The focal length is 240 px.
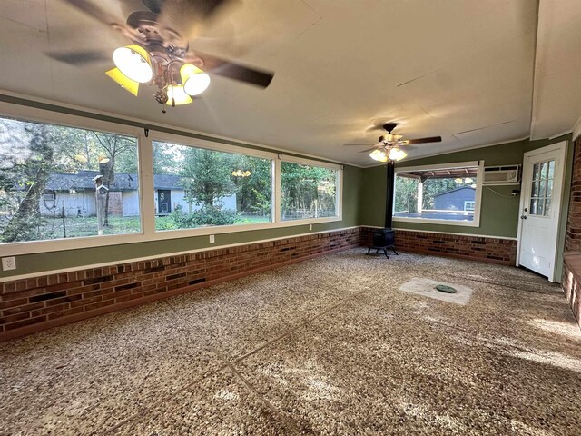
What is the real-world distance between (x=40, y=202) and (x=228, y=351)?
2.52 m

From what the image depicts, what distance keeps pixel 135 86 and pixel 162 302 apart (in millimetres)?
2575

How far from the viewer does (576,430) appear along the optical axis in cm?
142

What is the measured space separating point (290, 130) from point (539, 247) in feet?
15.7

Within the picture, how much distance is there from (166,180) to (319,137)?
2.56 metres

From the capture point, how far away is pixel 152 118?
312 cm

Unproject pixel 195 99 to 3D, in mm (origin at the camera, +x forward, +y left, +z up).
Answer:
(2611, 1016, 1269)

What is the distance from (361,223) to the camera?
724 centimetres

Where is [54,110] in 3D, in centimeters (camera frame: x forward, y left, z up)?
(256, 247, 113)

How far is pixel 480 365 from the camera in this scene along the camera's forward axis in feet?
6.51

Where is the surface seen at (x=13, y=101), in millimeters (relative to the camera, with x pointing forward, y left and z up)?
(2348, 2670, 1123)

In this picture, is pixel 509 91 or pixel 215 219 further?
pixel 215 219

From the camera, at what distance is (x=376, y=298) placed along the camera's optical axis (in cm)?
334

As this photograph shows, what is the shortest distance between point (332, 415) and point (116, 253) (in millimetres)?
2920

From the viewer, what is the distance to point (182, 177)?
3625 mm

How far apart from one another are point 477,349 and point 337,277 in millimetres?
2248

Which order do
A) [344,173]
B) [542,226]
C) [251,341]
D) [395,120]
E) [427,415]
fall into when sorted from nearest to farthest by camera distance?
[427,415] → [251,341] → [395,120] → [542,226] → [344,173]

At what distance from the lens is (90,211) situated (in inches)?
113

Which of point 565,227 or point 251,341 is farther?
point 565,227

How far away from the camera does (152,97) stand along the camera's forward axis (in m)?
2.58

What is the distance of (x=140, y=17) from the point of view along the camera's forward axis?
1242 millimetres

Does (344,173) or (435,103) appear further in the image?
(344,173)

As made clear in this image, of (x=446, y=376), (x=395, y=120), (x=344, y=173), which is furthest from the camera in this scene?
(x=344, y=173)
